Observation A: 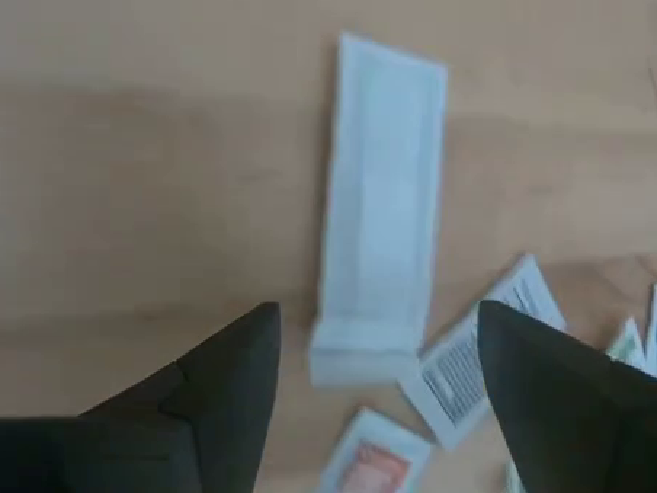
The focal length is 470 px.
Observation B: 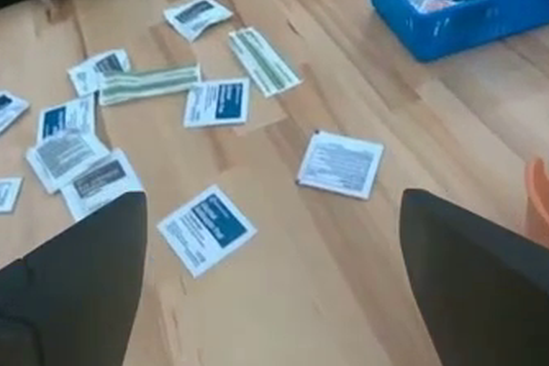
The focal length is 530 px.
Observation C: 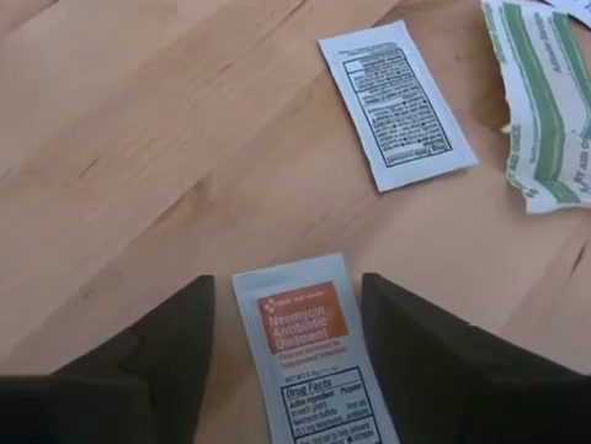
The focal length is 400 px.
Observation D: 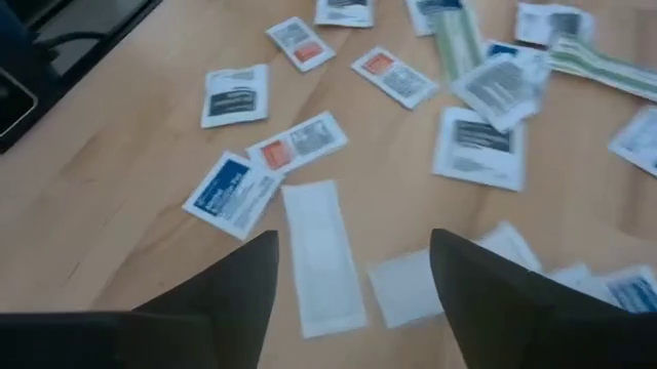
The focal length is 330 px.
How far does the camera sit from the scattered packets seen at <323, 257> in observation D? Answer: Roughly 19.2 centimetres from the viewpoint.
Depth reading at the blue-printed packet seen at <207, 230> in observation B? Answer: I'd estimate 34.8 centimetres.
